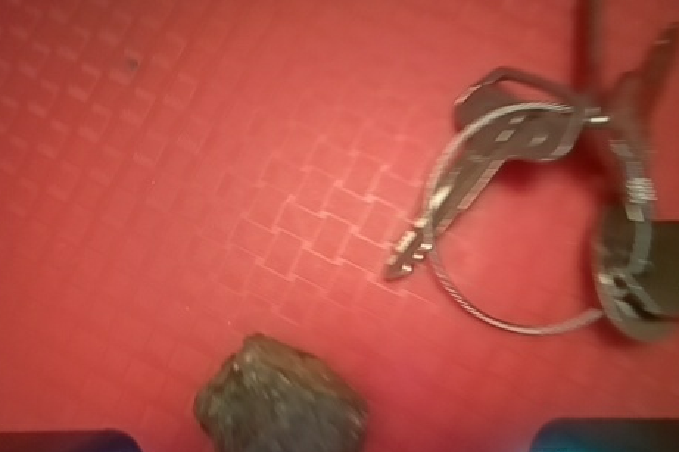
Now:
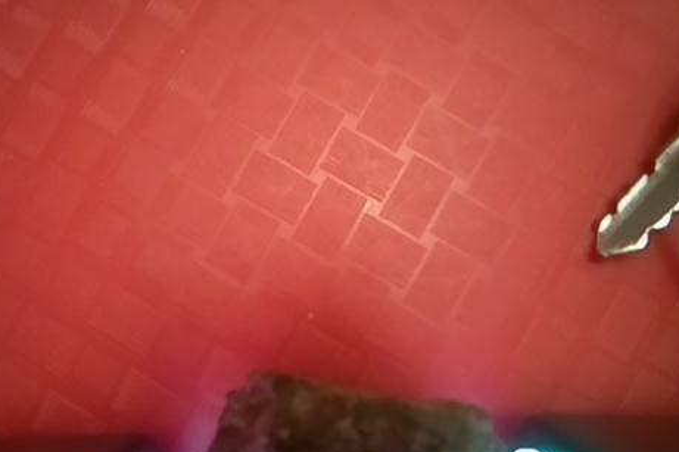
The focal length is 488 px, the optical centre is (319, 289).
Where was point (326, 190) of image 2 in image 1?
[232, 253]
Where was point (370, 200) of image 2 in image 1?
[257, 257]
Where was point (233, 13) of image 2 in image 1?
[177, 160]
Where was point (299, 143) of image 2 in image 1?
[217, 229]
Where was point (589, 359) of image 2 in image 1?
[388, 338]
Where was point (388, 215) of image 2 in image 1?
[267, 264]
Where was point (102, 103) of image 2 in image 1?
[111, 214]
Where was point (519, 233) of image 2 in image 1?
[341, 269]
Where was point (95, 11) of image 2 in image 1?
[103, 163]
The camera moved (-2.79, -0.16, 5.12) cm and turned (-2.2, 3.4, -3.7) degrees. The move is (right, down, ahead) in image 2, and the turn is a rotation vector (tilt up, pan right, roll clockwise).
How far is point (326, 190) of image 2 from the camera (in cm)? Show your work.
In image 1: (232, 253)
Lens distortion: small
With the camera's turn undone = (232, 253) rotated by (2.2, -3.4, 3.7) degrees = (205, 227)
Shift in x = 205 − 326 = -121 px
Pixels from centre = 205 − 319 = -114 px
Depth = (focal length × move right − pixels from centre × move ahead) / shift = (488 × (-2.79) − (-114) × 5.12) / (-121) = (-1361.52 − (-583.68)) / (-121) = -777.84 / (-121) = 6.4 cm
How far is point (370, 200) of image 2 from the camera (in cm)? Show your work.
In image 1: (257, 257)
Lens distortion: small
With the camera's turn undone = (257, 257) rotated by (2.2, -3.4, 3.7) degrees = (230, 233)
Shift in x = 230 − 370 = -140 px
Pixels from centre = 230 − 319 = -89 px
Depth = (focal length × move right − pixels from centre × move ahead) / shift = (488 × (-2.79) − (-89) × 5.12) / (-140) = (-1361.52 − (-455.68)) / (-140) = -905.84 / (-140) = 6.5 cm
